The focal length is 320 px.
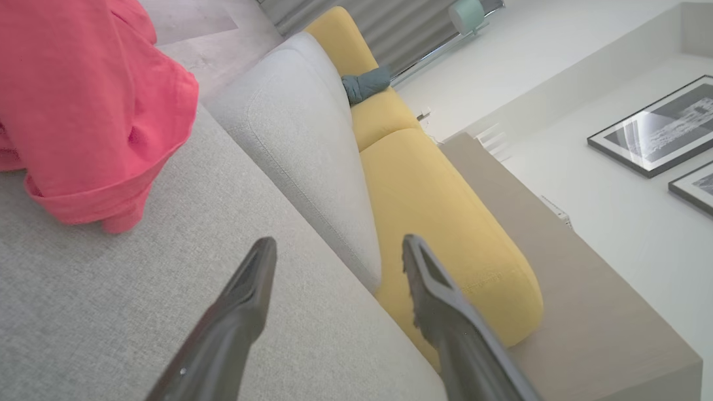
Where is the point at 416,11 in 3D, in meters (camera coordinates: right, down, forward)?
(0.618, -1.963, 3.435)

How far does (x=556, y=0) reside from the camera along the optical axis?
9.172 ft

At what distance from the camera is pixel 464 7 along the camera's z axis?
298.3 centimetres

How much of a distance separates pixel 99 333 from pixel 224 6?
8.114 ft

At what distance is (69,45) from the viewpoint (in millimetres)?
132

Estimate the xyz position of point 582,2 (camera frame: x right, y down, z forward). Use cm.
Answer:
(169.5, -149.0, 249.1)

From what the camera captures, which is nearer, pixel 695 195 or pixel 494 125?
pixel 695 195

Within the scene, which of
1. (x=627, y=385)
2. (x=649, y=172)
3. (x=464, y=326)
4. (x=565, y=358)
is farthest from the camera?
(x=649, y=172)

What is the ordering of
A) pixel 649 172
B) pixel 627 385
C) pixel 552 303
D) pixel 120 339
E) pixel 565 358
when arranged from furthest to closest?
pixel 649 172 > pixel 552 303 > pixel 565 358 > pixel 627 385 > pixel 120 339

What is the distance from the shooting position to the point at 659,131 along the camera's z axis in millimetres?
1518

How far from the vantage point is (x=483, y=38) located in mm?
3096

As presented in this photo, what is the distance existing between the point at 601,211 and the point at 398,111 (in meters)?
1.129

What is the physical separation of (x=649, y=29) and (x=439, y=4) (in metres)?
2.081

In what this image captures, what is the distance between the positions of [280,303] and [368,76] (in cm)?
245.3

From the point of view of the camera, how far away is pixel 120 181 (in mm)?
164

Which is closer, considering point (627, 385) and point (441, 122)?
point (627, 385)

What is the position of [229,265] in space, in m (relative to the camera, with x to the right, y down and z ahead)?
(-0.108, 0.055, 0.264)

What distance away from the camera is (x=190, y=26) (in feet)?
4.731

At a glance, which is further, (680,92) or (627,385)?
(680,92)

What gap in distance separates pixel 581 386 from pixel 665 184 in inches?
41.69

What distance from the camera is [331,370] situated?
0.313 m

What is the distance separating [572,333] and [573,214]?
0.784m

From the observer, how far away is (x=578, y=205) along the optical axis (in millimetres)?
1484
